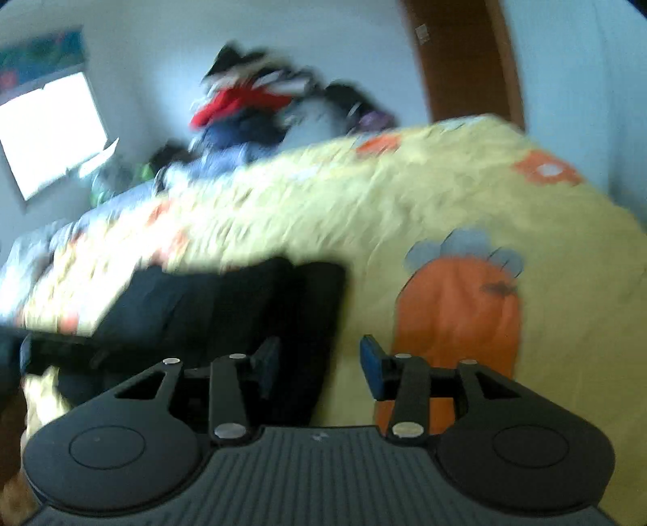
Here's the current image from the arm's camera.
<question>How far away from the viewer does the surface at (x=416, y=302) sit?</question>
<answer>~203 millimeters</answer>
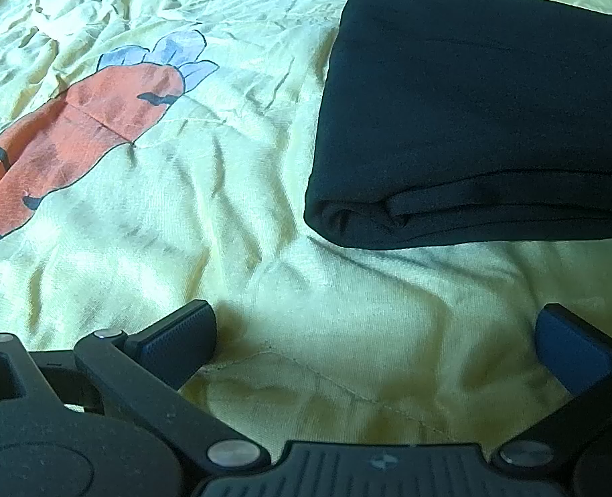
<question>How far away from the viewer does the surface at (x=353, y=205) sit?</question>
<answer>~161 millimeters</answer>
